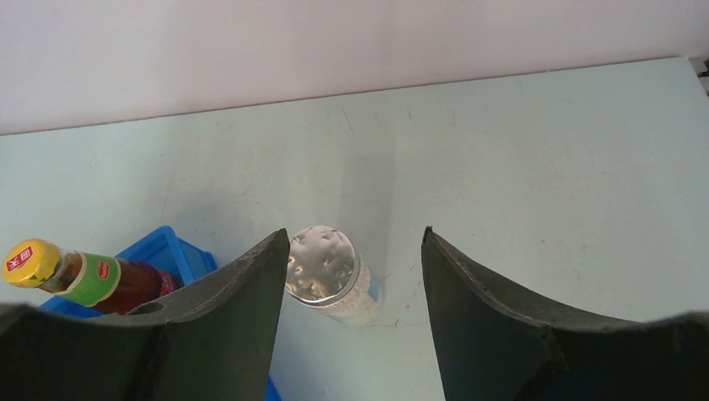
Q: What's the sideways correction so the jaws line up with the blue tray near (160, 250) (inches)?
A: 8.1 in to the left
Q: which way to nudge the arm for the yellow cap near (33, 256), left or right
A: left
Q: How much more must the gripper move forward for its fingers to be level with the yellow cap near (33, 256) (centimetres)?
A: 4.3 cm
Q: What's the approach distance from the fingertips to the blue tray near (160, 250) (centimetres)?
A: 11.5 cm
